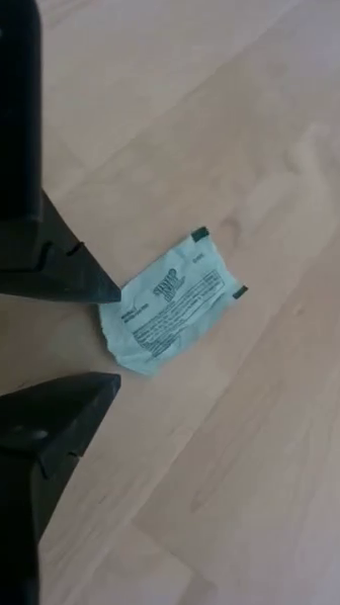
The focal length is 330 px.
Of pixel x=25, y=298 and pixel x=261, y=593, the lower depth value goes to pixel x=25, y=298.
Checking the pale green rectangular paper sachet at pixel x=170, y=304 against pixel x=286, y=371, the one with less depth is the pale green rectangular paper sachet at pixel x=170, y=304.
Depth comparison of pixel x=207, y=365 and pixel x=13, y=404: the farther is pixel x=207, y=365.
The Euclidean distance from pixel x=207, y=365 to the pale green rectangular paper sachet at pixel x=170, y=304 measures 30 mm.
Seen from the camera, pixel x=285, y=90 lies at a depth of 164 mm.
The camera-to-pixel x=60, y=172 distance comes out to 112 mm.
